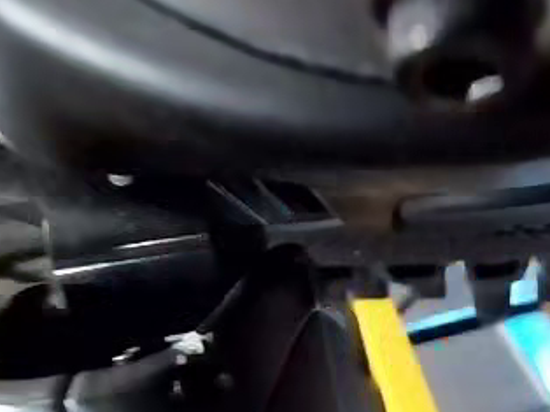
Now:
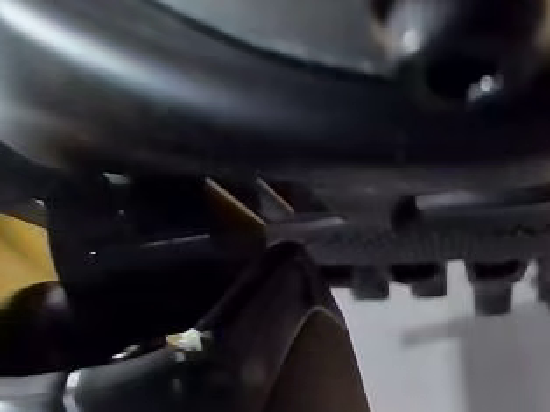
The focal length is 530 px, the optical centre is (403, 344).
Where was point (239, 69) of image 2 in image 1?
moved
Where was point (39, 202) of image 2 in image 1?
on the gripper
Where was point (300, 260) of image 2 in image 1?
on the gripper
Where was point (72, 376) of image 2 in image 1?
on the gripper
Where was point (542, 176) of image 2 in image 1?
on the gripper
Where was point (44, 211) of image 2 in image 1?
on the gripper
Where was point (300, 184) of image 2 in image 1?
on the gripper
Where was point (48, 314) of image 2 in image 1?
on the gripper
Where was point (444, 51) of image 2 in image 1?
on the gripper
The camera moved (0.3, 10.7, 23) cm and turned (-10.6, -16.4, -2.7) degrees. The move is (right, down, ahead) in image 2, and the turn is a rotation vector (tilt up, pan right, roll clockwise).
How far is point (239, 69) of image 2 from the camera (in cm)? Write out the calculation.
Match in image 1: it moved, so can't triangulate
Depth by eye ≈ 5.2 cm
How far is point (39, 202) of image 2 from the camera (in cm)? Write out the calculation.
Match in image 1: it moves with the camera, so can't triangulate
Depth by eye ≈ 6.7 cm
